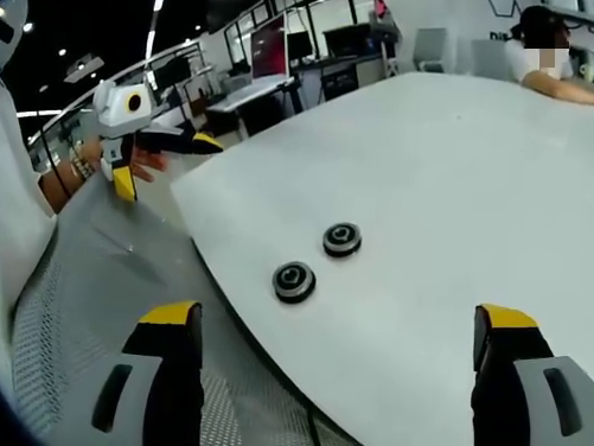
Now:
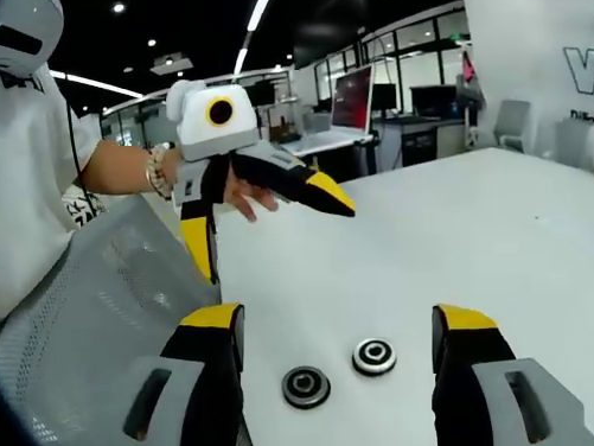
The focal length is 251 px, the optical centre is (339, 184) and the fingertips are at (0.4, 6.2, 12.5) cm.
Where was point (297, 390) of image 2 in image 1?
[286, 284]
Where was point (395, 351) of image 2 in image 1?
[357, 230]
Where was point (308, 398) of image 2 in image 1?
[298, 288]
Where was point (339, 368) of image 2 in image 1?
[314, 257]
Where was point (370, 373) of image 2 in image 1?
[341, 253]
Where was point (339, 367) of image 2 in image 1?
[314, 256]
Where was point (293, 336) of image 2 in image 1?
[263, 247]
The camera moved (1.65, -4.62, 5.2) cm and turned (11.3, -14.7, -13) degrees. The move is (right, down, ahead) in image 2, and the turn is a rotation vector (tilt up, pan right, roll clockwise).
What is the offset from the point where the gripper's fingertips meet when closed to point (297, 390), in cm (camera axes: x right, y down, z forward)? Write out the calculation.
In image 1: (286, 284)
Lens distortion: too large to triangulate
Depth ≈ 16.1 cm
Right of the camera ≈ -3.7 cm
Down from the camera ≈ 17.8 cm
From the fingertips = (right, down, depth) - fingertips = (-3.7, 17.8, 16.1) - (0.4, 6.2, 12.5) = (-4.1, 11.6, 3.6) cm
Would the fingertips close on that exact spot? no
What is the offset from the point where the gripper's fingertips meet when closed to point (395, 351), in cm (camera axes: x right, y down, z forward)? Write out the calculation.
In image 1: (357, 230)
Lens distortion: too large to triangulate
Depth ≈ 19.4 cm
Right of the camera ≈ 5.3 cm
Down from the camera ≈ 15.7 cm
From the fingertips = (right, down, depth) - fingertips = (5.3, 15.7, 19.4) - (0.4, 6.2, 12.5) = (4.9, 9.5, 6.9) cm
Would the fingertips close on that exact spot? no
